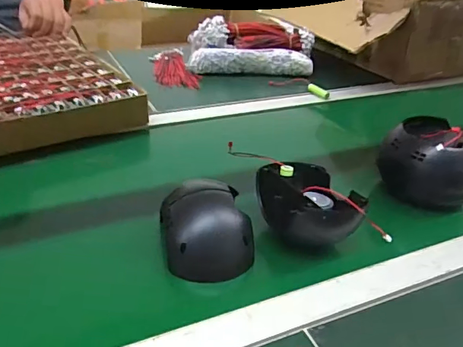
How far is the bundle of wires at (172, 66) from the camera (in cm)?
99.3
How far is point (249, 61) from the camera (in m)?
0.977
